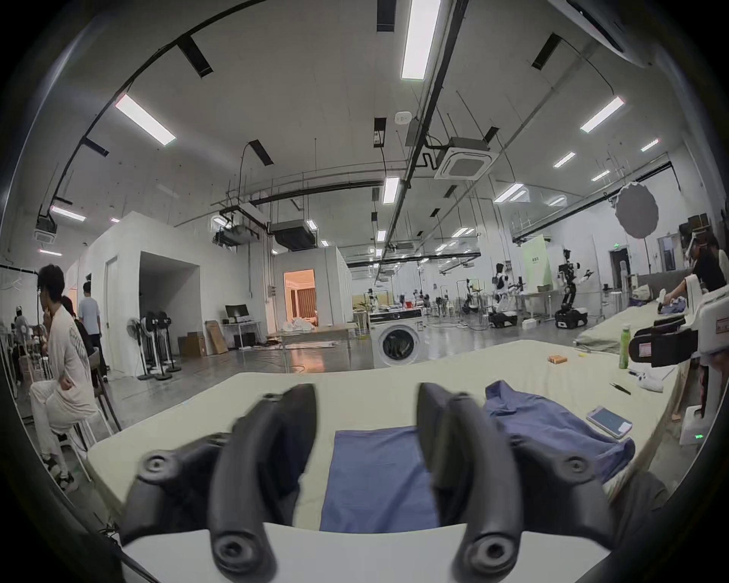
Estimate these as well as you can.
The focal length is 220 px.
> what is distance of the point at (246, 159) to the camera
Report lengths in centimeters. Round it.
488 centimeters
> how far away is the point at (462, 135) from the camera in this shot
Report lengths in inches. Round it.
183 inches
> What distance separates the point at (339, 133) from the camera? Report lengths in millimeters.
4638 millimeters
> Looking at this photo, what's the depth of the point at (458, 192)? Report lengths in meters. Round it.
8.15 meters
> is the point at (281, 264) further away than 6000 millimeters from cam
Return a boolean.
true
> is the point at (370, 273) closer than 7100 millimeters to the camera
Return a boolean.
false
